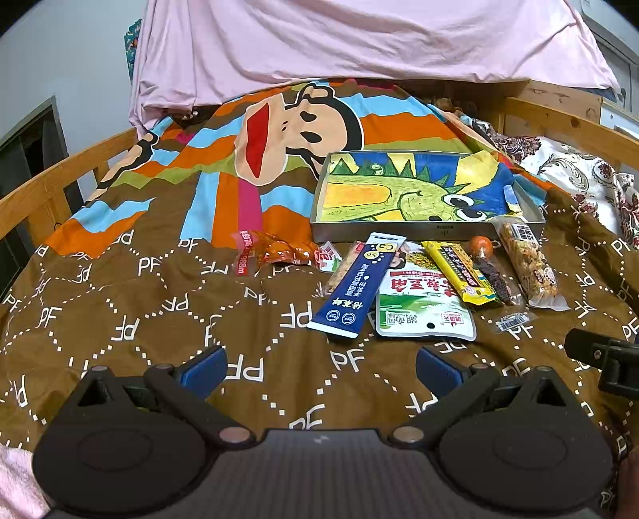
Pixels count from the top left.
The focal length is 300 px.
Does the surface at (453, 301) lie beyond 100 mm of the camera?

yes

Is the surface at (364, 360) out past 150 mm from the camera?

yes

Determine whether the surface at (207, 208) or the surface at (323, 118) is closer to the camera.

The surface at (207, 208) is in front.

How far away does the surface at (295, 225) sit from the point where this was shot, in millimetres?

That's 438 mm.

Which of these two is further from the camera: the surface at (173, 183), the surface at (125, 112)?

The surface at (125, 112) is the more distant one.

